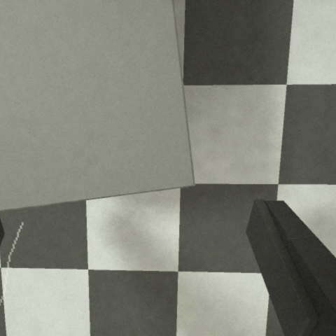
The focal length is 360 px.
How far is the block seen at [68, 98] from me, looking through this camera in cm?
Estimated at 6.9 cm.

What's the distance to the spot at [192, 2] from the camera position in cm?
About 12.0 cm from the camera.

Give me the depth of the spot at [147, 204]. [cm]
Roughly 13.3 cm.

